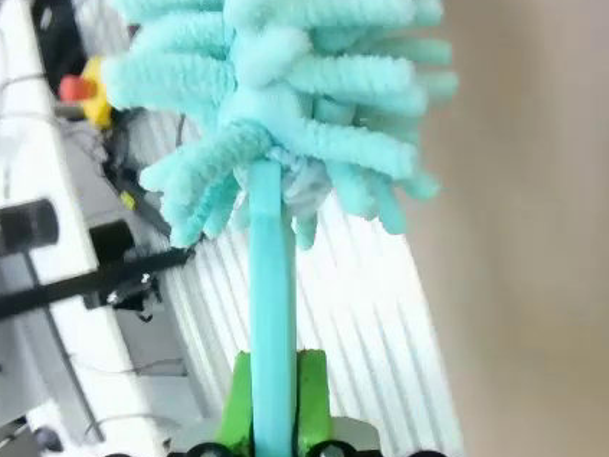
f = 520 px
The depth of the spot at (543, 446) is 310 millimeters.
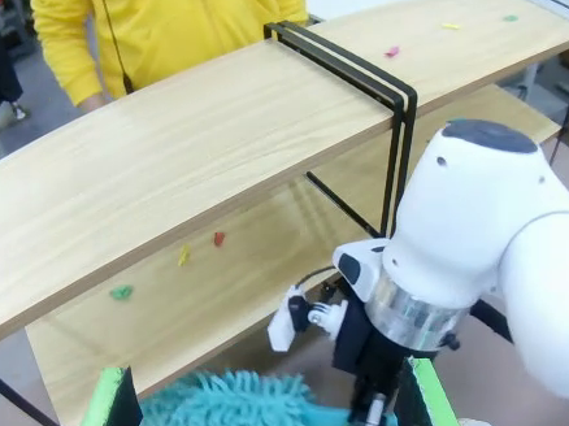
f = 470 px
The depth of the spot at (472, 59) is 470 millimeters.
